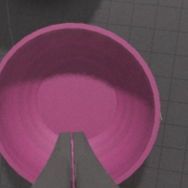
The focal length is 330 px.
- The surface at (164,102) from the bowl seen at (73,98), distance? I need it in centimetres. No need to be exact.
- 6 cm
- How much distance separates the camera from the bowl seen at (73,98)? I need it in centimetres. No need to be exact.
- 23 cm
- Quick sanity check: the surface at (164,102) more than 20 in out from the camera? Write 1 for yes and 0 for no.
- 0
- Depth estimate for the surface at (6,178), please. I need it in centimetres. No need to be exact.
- 24 cm
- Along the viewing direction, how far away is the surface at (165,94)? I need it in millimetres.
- 232 mm
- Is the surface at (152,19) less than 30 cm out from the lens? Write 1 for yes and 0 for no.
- 1
